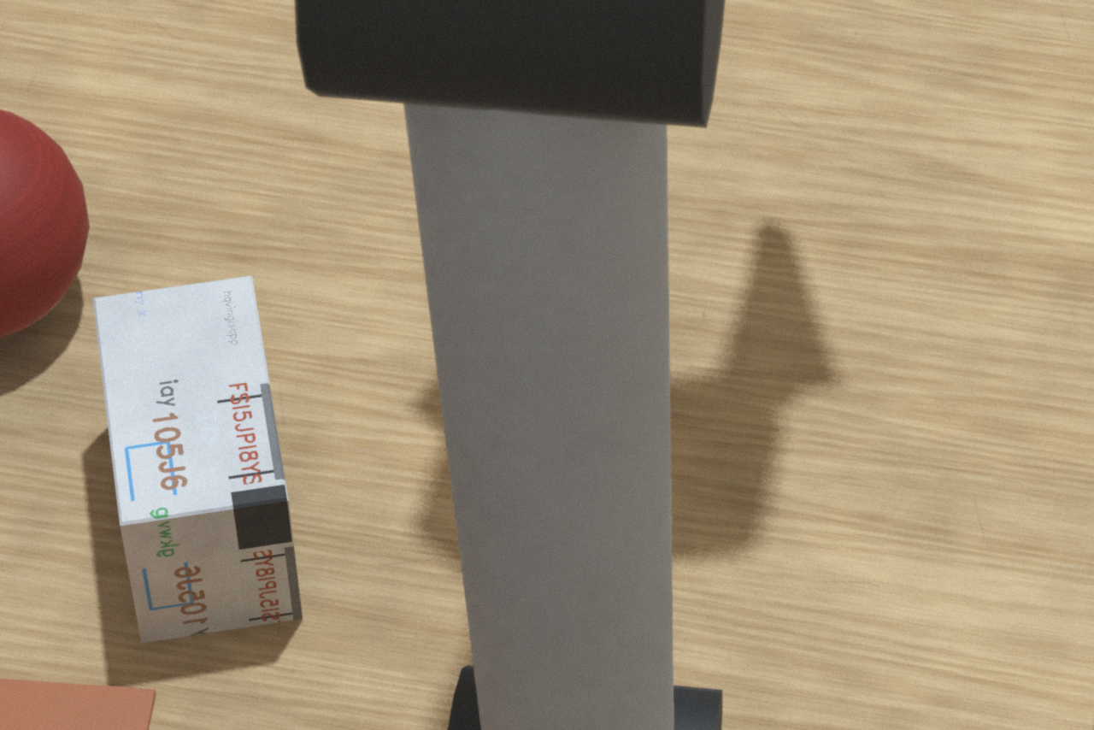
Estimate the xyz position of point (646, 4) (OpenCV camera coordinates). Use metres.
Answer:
(0.016, -0.059, 0.552)

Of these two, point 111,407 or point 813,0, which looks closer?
point 111,407

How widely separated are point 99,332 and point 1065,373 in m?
0.316

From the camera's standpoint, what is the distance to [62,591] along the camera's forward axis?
1.064 metres

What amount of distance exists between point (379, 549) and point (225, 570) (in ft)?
0.205

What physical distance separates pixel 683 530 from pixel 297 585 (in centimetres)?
12.6

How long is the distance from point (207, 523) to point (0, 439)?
0.405ft

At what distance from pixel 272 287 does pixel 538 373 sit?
49.3cm

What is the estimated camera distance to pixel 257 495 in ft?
3.313

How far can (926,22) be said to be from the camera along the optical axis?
1.224 meters

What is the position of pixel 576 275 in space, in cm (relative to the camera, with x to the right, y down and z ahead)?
(0.6, -1.7, 63.3)

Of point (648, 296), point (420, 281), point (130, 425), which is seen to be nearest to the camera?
point (648, 296)

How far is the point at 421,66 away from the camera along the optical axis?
1.860 feet

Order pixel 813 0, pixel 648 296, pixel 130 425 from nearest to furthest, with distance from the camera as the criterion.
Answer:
pixel 648 296 → pixel 130 425 → pixel 813 0

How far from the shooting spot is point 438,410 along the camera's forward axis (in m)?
1.109

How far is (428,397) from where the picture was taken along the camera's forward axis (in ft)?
3.652

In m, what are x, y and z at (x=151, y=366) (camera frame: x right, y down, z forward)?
(-0.122, 0.000, 1.044)

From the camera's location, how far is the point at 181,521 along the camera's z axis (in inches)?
39.68

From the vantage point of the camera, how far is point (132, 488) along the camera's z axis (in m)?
1.012

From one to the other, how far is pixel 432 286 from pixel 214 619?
0.406 m

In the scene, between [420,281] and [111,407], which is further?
[420,281]

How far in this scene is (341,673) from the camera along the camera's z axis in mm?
1042
